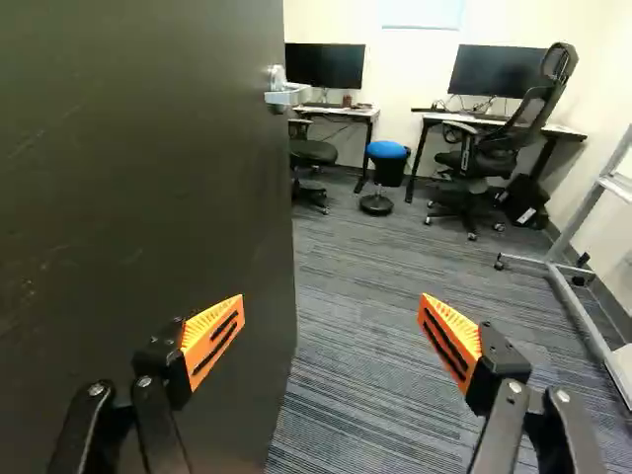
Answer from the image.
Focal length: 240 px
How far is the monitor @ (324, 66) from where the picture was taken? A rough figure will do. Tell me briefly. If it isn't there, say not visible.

Roughly 2.3 metres.

